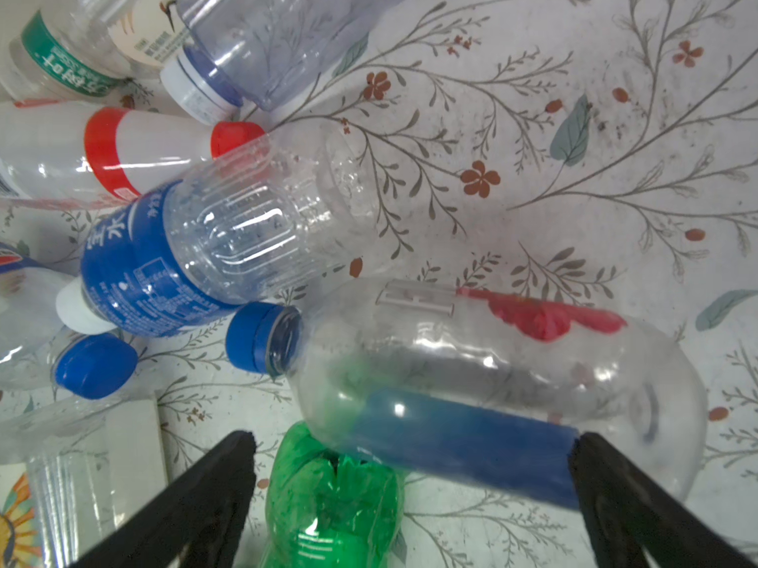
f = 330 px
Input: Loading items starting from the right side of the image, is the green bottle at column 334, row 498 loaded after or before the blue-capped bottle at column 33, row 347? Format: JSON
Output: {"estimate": "before"}
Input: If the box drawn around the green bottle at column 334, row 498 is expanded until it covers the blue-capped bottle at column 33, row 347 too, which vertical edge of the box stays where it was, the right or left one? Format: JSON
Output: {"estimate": "right"}
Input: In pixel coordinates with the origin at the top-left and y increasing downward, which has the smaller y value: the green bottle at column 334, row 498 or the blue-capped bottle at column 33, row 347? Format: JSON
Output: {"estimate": "the blue-capped bottle"}
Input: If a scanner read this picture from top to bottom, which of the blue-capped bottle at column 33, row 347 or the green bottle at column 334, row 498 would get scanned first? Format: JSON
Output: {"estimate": "the blue-capped bottle"}
